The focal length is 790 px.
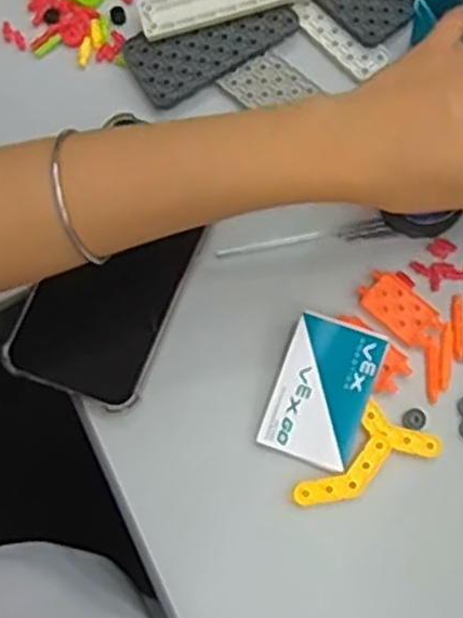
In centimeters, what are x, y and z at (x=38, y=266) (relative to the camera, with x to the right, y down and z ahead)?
(-9.1, -2.0, 38.0)

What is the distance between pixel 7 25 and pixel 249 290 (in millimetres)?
230

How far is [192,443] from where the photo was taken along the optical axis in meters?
0.431

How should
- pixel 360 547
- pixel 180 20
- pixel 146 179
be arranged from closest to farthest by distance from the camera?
pixel 146 179 → pixel 360 547 → pixel 180 20

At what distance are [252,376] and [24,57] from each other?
24.9cm

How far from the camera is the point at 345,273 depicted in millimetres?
450

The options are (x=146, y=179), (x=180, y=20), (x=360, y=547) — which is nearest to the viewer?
(x=146, y=179)

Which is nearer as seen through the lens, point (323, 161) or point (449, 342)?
point (323, 161)

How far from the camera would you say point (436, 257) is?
0.450 meters

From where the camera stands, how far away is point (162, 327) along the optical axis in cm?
44.5

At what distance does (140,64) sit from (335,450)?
25.8cm

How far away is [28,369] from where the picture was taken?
44.2 cm

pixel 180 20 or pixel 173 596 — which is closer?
pixel 173 596

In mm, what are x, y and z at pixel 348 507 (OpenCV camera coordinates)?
(63, 106, 414)

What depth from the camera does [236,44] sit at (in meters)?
0.482

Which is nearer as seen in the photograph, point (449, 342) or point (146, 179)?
point (146, 179)

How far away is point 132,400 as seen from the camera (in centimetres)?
43.9

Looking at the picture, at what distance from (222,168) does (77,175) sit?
65mm

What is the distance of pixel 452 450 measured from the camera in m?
0.419

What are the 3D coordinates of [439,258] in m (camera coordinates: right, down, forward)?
(0.120, -0.029, 0.449)

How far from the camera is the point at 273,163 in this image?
36.5 centimetres

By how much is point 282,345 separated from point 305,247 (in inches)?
2.34

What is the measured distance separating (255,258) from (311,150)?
4.02 inches
